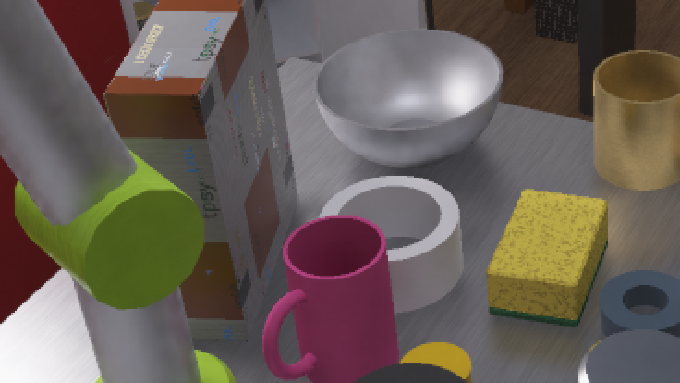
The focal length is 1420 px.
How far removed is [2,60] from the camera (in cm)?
73.0

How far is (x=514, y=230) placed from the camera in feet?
3.34

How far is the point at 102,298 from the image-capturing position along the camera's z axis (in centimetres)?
81.5

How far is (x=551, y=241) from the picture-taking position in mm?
1002

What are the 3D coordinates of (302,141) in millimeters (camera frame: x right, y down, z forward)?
(-31, -42, 1212)

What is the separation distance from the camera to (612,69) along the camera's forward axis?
112.0 centimetres

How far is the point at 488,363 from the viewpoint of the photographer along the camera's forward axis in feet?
3.17

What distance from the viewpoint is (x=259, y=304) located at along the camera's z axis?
1.04 metres

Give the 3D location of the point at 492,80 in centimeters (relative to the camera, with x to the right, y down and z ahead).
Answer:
(12.5, -9.2, 117.2)

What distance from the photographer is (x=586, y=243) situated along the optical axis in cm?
99.5

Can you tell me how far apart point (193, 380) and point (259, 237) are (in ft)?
0.51
